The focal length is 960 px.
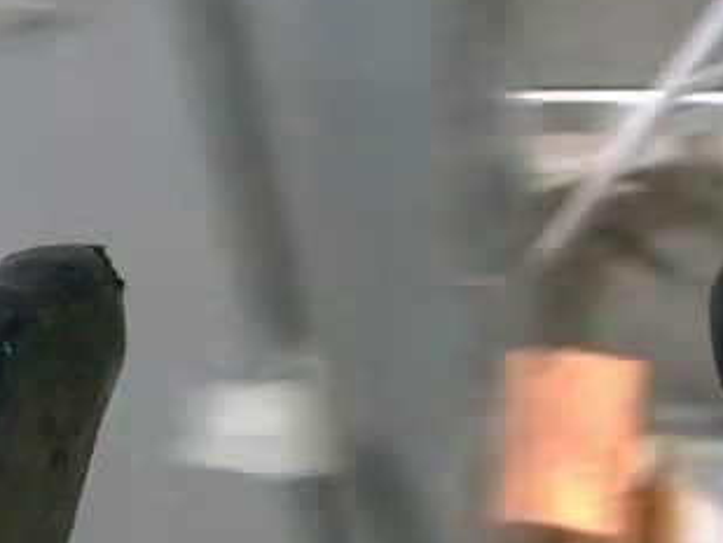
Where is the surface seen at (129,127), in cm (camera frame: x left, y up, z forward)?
(4.8, 3.0, 19.5)

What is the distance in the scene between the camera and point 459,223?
218 mm

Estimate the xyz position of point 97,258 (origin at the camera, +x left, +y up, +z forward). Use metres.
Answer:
(0.028, 0.001, 0.101)

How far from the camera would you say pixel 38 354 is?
0.259 ft

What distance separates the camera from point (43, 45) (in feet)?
0.61

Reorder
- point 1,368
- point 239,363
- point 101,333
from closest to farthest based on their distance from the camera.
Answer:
point 1,368 → point 101,333 → point 239,363

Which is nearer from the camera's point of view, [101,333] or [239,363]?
[101,333]

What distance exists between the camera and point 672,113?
0.88 metres

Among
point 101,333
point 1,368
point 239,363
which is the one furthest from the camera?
point 239,363

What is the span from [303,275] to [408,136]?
0.04 m

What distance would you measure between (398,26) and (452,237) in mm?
55

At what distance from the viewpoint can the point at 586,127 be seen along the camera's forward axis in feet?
2.93

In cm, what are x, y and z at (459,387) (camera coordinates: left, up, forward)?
(-2.5, -3.0, 24.8)

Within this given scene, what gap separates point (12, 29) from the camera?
0.606 feet

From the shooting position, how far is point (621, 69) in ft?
2.96

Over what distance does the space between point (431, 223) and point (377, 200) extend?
0.01 m

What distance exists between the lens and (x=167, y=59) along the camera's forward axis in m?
0.18

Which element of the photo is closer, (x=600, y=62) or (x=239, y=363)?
(x=239, y=363)

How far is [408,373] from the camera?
0.24 meters

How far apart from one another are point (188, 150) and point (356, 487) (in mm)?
110

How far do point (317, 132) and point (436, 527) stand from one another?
134mm

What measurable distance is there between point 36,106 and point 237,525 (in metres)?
0.14
